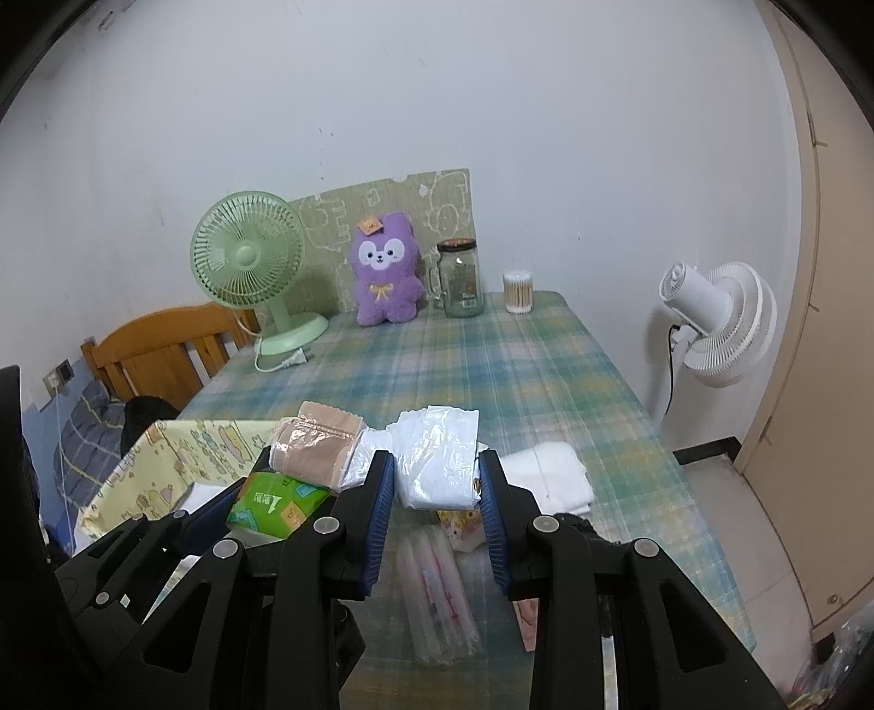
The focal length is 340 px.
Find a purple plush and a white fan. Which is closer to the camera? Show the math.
Purple plush: at (383, 260), depth ≈ 60.3 cm
White fan: at (702, 343), depth ≈ 54.6 cm
Comparison: 54.6 < 60.3
Closer: white fan
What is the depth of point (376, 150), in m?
0.560
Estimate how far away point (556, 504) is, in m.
0.242
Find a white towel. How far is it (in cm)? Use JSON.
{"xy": [550, 469], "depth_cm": 26.4}
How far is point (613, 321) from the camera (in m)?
0.730
